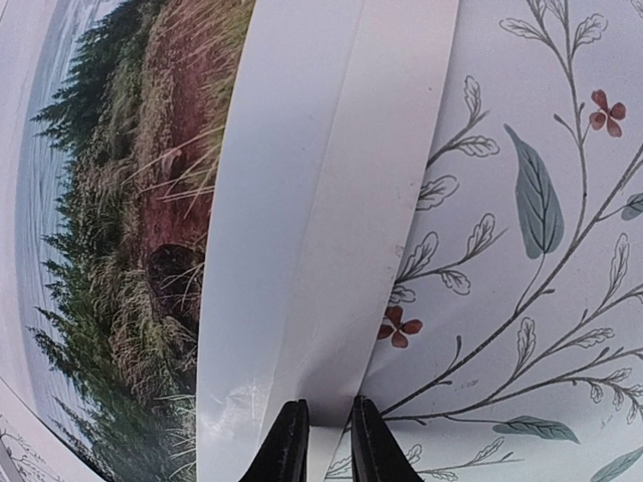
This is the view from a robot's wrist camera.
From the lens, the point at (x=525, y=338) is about 3 inches away.
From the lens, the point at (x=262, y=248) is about 4 inches away.
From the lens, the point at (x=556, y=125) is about 3 inches away.
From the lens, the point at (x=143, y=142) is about 4 inches away.
